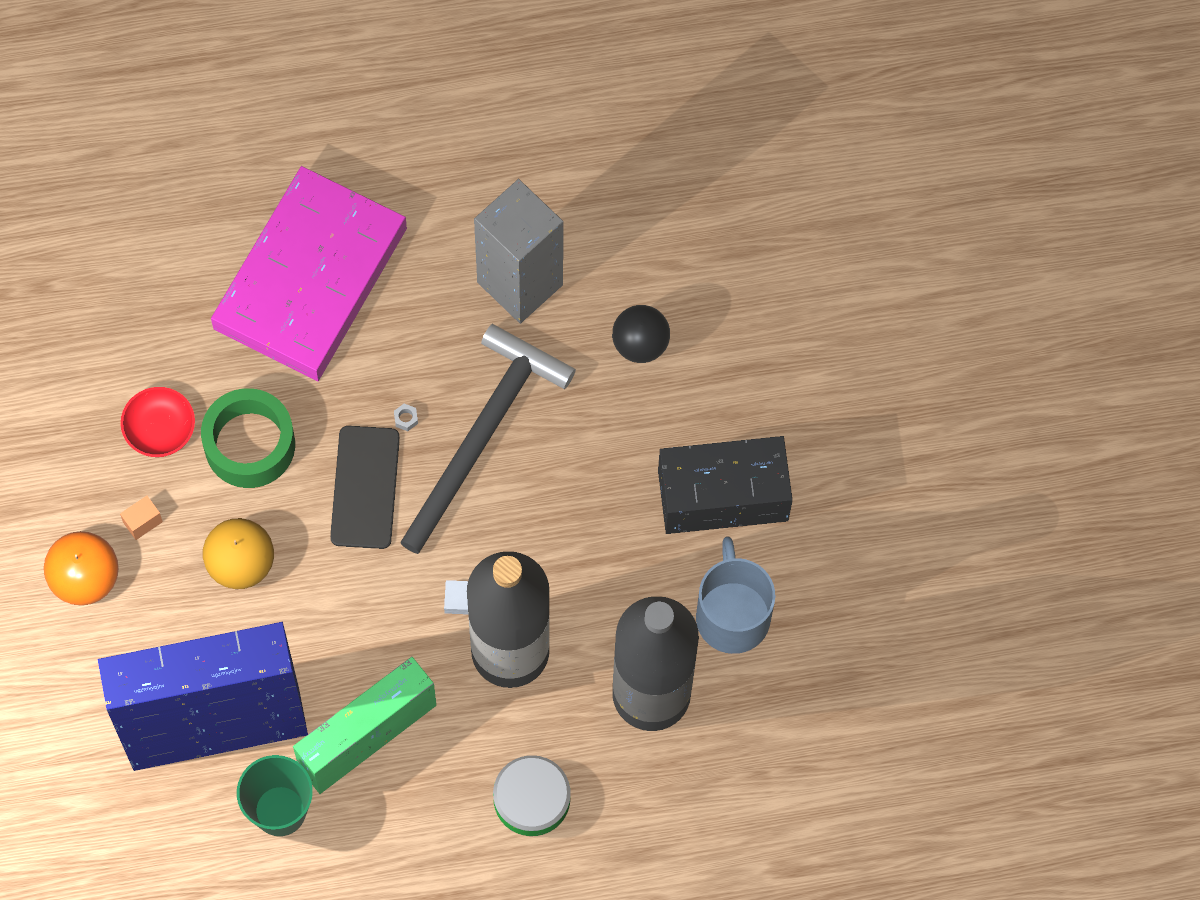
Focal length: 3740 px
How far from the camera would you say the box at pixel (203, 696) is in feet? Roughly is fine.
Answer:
Maybe 13 feet.
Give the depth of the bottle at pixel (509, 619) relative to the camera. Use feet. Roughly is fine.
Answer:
Its depth is about 13 feet.
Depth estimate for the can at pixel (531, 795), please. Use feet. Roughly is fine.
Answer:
13 feet or so.
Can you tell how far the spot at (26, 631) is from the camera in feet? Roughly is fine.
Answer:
It's about 14 feet away.
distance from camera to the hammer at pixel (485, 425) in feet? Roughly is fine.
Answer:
14 feet from the camera.
